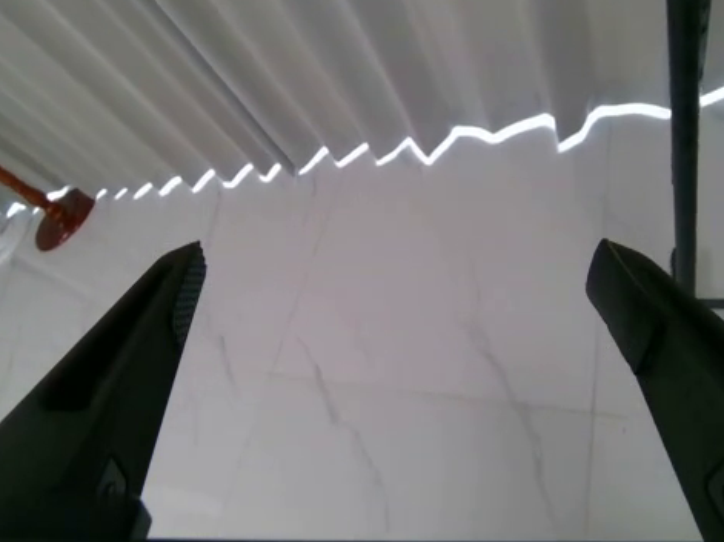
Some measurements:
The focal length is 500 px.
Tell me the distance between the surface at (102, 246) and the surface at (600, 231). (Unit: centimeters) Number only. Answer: 181.5
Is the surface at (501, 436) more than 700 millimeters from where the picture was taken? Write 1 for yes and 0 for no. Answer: 1
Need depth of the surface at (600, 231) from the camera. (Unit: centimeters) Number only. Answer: 112.9
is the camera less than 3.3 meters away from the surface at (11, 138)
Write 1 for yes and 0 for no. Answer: 1
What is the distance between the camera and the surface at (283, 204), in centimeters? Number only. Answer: 166.9
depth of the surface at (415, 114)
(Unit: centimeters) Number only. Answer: 141.2
